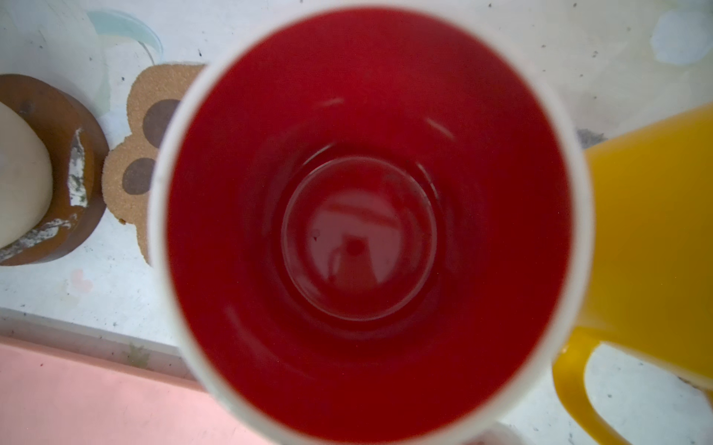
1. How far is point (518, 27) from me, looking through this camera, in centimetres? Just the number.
15.3
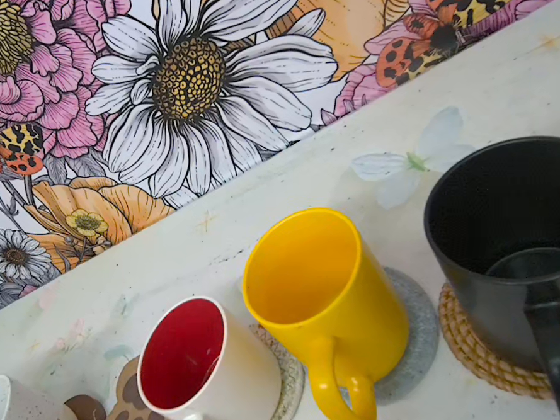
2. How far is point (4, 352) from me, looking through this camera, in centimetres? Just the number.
61.3
